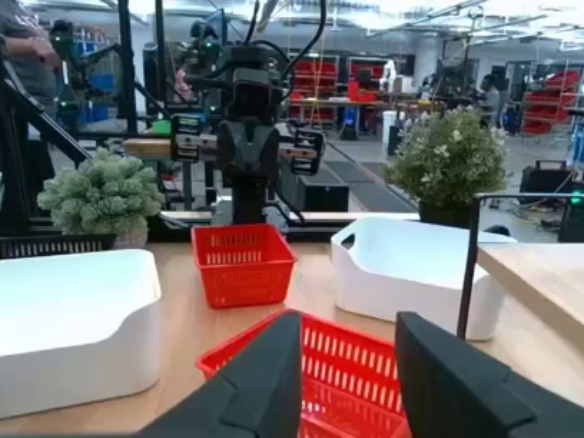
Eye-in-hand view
Query: I need the approach-axis distance from the fingertips to the red basket at [251, 278]. (in mm)
Result: roughly 394mm
Query: left or right for the red basket at [251, 278]
Result: left
